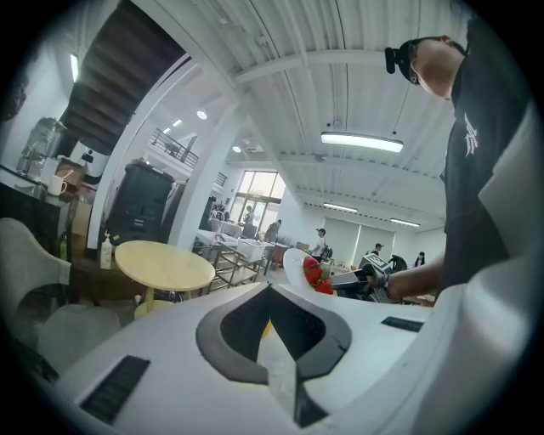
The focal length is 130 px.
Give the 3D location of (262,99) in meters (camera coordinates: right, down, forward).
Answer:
(-0.147, -1.707, 1.460)

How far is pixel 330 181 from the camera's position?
323.1 centimetres

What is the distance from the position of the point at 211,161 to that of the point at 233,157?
16.904ft

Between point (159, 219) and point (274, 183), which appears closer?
point (159, 219)

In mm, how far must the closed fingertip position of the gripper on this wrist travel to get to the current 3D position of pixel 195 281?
614

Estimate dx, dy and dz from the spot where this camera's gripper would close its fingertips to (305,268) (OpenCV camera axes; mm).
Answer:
(61, 52, 142)

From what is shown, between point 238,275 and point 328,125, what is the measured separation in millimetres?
2450

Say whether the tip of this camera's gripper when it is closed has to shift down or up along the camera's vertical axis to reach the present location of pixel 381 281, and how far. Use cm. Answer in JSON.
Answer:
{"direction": "down", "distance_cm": 8.3}

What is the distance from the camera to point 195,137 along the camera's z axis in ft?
16.688

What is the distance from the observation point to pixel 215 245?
4.021 feet

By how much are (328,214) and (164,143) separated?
740.7 centimetres

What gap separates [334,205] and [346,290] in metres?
4.304

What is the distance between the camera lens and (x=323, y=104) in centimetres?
127.9

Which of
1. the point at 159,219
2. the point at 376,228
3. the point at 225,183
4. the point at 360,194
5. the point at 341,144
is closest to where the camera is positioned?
the point at 159,219

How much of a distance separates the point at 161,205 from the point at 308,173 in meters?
3.154

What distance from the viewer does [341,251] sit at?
457.6 centimetres

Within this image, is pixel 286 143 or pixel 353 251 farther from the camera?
pixel 353 251

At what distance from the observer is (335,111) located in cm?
132.6

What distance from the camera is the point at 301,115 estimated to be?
157.9cm

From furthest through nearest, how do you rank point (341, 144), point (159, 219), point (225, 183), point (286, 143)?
point (225, 183) > point (286, 143) > point (341, 144) > point (159, 219)

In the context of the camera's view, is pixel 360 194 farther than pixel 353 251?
No

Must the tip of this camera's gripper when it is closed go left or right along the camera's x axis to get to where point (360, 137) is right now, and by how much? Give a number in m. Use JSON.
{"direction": "right", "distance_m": 1.104}

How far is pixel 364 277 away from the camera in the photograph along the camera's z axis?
0.803 ft

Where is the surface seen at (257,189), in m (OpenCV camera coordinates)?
(-0.646, -1.237, 5.323)

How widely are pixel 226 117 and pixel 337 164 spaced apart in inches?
80.71

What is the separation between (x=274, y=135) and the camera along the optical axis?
7.242 ft

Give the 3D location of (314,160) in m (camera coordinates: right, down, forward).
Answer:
(0.853, -1.170, 2.385)
